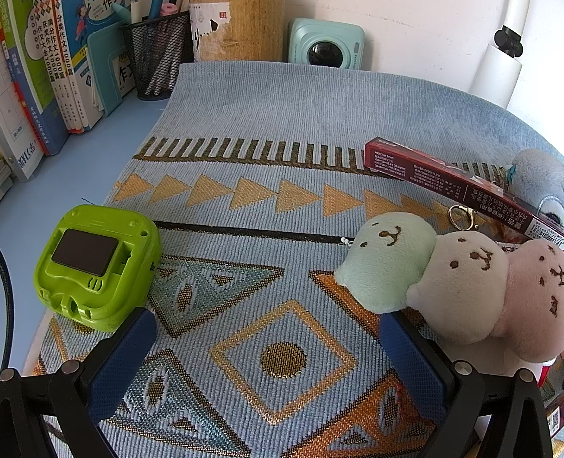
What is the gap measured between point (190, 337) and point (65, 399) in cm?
6.6

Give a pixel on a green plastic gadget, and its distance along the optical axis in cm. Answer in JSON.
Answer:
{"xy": [100, 266], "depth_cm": 10.4}

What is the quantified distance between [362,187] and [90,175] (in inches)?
7.98

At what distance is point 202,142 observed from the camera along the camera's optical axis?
18.7 centimetres

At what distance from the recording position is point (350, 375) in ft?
0.33

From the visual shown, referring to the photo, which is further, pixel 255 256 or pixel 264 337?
pixel 255 256

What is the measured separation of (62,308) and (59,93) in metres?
0.20

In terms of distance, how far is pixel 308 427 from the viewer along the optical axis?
3.40 inches

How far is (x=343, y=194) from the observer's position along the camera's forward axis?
6.43 inches

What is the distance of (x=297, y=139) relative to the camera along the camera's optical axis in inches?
7.56

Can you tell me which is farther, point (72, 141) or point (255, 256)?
point (72, 141)

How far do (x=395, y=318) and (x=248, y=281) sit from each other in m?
0.07

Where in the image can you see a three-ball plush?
[463, 283]

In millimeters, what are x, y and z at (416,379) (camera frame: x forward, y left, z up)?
(76, -49, -53)

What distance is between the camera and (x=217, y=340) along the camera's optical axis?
107mm

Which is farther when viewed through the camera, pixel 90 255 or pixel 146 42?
pixel 146 42

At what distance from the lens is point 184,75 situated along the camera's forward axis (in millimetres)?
189

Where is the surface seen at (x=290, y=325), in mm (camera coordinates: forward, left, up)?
(113, -4, -43)

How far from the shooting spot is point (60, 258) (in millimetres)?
104
